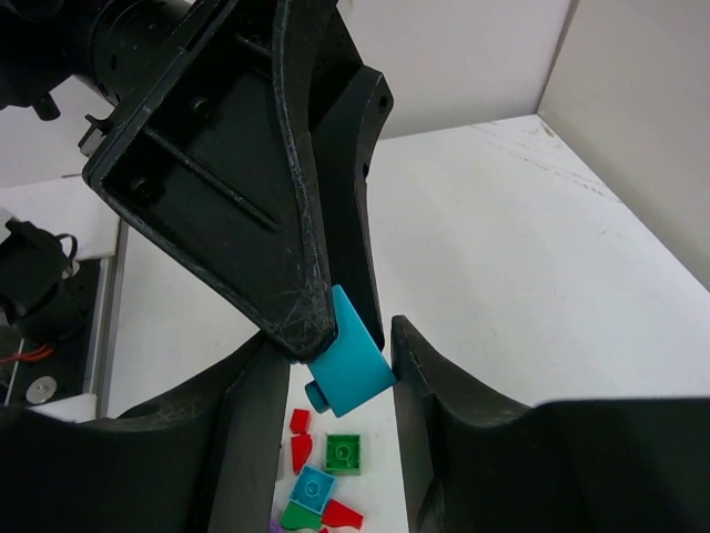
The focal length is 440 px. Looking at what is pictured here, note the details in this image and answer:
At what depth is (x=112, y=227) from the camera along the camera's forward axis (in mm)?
617

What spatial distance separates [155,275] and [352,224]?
1.569 ft

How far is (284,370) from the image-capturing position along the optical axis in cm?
13.0

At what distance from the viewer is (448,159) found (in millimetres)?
701

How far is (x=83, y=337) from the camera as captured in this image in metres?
0.50

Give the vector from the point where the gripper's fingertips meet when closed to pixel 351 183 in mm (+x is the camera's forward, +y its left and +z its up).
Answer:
(21, -3, 52)

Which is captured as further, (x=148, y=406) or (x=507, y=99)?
(x=507, y=99)

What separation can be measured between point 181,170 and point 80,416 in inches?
16.96

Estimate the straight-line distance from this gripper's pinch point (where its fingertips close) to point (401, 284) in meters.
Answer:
0.40

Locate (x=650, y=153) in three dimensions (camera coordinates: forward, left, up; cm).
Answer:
(58.5, -39.6, 15.6)

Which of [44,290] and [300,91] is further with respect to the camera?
[44,290]

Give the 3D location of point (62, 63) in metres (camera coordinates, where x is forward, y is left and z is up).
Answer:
(0.204, 0.139, 0.097)

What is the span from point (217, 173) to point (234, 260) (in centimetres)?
2.6

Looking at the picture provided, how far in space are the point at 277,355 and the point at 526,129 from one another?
2.453 ft

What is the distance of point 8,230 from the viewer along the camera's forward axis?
405 mm

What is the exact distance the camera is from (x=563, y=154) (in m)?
0.70

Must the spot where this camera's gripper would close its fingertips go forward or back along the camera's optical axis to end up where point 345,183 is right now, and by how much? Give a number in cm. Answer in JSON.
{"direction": "forward", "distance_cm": 2.2}

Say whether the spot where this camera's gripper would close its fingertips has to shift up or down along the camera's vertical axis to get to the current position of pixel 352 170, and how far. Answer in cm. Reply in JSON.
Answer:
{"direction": "up", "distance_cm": 5.8}

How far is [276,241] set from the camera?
12.0 cm

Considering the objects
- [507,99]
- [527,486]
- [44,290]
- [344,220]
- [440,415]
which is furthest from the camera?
[507,99]

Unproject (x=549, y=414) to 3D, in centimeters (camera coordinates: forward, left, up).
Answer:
(3.5, -1.6, -1.2)

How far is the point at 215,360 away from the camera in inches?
19.08

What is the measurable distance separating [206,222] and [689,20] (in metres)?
0.63

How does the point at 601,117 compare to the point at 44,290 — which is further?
the point at 601,117

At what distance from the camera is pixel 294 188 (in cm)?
12.0

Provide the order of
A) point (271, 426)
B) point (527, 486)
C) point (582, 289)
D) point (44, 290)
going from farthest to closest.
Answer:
point (582, 289) > point (44, 290) > point (271, 426) > point (527, 486)

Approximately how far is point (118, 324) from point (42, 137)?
1.097ft
